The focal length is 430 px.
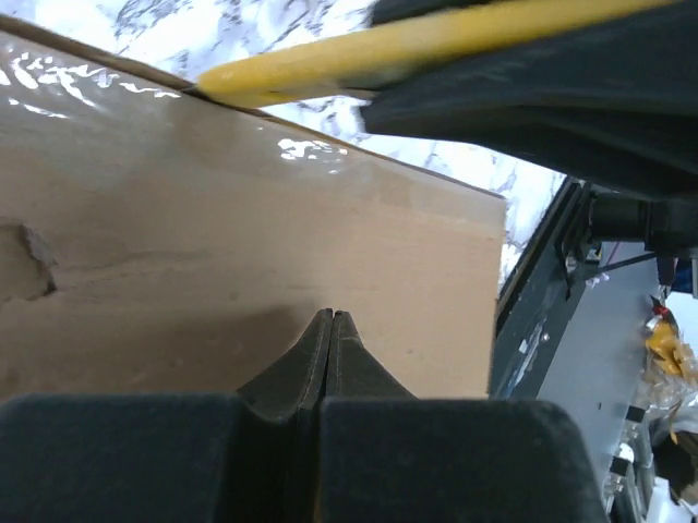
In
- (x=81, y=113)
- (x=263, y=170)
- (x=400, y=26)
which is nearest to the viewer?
(x=400, y=26)

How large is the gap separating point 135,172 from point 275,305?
0.207 ft

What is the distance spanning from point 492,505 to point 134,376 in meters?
0.12

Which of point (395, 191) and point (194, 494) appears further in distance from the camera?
point (395, 191)

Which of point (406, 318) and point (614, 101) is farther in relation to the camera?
point (406, 318)

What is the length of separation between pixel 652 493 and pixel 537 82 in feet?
3.77

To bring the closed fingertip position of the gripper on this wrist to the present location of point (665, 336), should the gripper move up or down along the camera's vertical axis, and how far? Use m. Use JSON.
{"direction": "down", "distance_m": 0.124}

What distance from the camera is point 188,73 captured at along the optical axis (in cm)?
18.2

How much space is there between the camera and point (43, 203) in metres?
0.11

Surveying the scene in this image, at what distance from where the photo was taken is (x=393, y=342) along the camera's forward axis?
7.99 inches

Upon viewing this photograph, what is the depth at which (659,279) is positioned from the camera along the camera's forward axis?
89.4cm

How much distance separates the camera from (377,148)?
26.9cm

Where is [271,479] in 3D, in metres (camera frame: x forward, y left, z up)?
(0.052, 0.010, -0.026)

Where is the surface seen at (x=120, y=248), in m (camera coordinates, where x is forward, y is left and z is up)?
(0.119, 0.065, 0.005)

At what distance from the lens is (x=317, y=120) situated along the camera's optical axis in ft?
0.77

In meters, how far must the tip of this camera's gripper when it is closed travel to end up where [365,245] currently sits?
0.05

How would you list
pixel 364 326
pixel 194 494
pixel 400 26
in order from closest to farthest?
pixel 194 494, pixel 400 26, pixel 364 326

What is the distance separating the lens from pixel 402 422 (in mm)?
33

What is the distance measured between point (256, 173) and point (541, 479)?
133 millimetres

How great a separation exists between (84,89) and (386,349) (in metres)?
0.15

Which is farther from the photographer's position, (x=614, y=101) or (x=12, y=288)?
(x=12, y=288)

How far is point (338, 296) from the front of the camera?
0.575 feet

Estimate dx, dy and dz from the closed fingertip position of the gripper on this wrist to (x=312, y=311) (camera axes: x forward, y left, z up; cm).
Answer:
(1.7, 0.9, 0.1)

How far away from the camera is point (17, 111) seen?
102 mm

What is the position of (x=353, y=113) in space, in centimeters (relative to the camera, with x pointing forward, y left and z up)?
(25.2, -0.1, 9.0)

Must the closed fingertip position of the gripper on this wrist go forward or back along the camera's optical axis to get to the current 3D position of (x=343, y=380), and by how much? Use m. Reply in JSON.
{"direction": "back", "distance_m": 0.063}

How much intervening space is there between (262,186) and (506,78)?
0.307 ft
